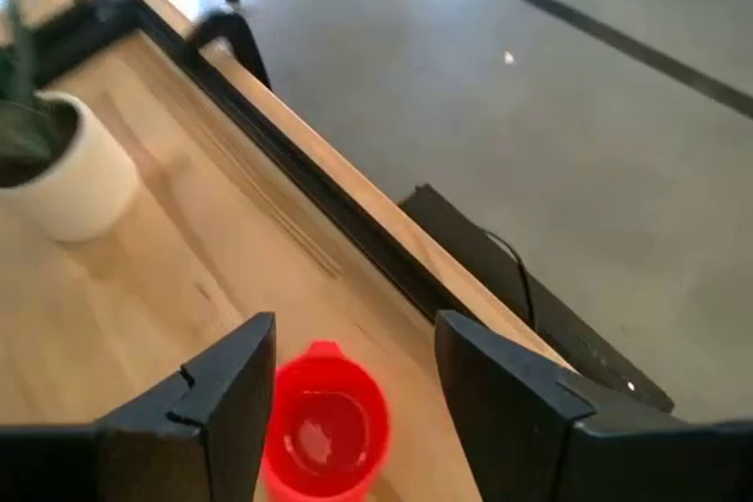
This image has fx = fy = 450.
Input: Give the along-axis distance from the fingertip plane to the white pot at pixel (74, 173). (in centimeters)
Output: 23.2 centimeters
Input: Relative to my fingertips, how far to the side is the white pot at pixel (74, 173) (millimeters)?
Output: left 190 millimeters
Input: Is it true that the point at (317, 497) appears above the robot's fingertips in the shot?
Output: no
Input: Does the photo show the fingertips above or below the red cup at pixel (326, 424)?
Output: above
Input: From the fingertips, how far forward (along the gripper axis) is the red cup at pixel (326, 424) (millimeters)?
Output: 128 millimeters
